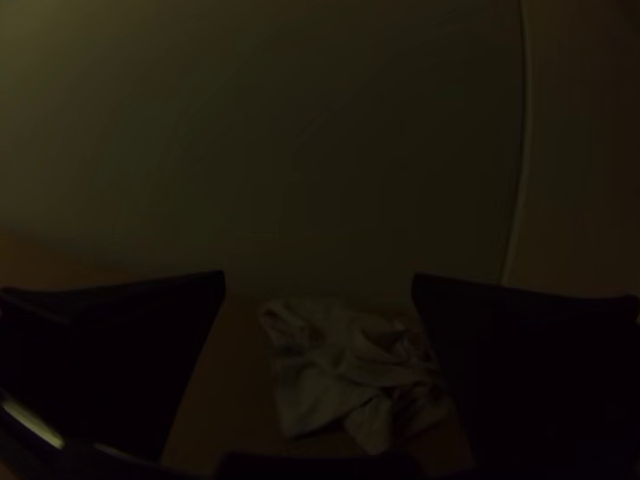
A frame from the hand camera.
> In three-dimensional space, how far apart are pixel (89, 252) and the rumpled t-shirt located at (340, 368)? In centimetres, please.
58.9 centimetres
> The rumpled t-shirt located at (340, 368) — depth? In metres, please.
0.328 metres
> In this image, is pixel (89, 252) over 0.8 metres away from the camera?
No
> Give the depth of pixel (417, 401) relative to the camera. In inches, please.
11.3 inches
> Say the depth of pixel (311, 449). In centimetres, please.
23.4 centimetres
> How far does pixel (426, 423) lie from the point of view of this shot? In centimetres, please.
26.8 centimetres
